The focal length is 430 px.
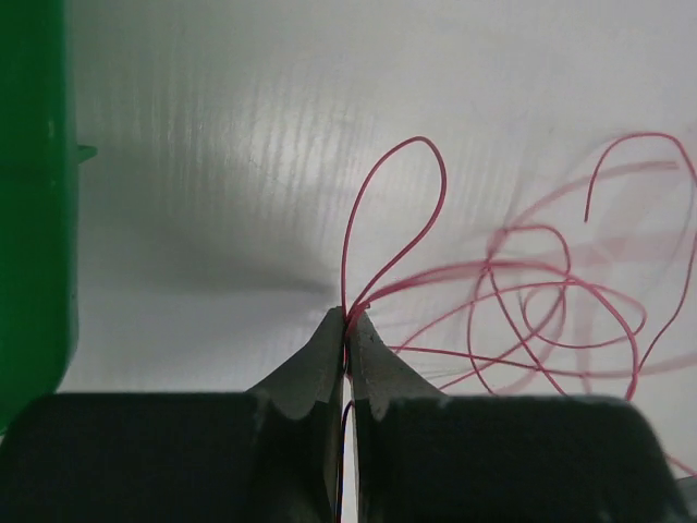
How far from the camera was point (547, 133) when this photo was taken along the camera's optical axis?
17.6 centimetres

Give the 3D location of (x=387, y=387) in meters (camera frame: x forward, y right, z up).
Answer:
(0.080, 0.009, -0.022)

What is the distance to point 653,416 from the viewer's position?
26.4 centimetres

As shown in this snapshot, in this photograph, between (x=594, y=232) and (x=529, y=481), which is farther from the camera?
(x=594, y=232)

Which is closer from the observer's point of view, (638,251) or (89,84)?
(89,84)

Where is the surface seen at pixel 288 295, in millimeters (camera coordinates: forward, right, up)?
(159, -18, -9)

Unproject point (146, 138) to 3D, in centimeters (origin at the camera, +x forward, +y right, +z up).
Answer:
(12.9, -5.7, 4.0)

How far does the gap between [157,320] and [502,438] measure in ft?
0.450

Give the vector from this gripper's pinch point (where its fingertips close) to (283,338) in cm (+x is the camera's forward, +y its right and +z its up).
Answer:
(1.5, -1.9, -0.9)

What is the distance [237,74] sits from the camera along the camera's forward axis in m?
0.132

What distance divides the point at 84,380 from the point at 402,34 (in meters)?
0.160

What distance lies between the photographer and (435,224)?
0.170 m

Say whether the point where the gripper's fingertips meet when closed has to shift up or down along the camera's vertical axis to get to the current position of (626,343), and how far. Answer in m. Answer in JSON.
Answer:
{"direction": "down", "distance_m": 0.023}

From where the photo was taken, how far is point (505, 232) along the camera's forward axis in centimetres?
18.3

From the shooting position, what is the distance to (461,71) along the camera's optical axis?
0.510 ft

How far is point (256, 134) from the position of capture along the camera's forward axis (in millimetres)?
139

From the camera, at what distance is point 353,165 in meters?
0.152

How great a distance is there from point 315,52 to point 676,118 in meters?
0.180

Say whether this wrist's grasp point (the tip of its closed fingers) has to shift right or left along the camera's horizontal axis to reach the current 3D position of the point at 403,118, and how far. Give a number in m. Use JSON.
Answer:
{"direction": "right", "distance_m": 0.026}

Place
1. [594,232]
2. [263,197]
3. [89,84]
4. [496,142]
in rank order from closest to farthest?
[89,84] → [263,197] → [496,142] → [594,232]

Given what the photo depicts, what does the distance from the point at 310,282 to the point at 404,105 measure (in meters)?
0.073

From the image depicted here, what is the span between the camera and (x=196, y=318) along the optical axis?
0.151m

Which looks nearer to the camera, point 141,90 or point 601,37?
point 141,90

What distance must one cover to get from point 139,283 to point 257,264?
3.9 centimetres

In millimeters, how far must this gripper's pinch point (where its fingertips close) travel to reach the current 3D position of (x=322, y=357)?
52

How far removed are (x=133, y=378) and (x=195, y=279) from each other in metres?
0.042

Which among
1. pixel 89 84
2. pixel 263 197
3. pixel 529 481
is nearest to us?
pixel 529 481
